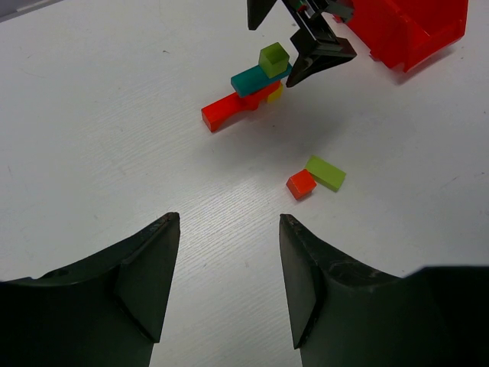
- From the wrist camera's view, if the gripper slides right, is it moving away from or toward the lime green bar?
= toward
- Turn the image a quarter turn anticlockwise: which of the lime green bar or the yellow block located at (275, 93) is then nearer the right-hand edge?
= the lime green bar
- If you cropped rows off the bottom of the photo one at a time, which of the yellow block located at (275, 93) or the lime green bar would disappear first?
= the lime green bar
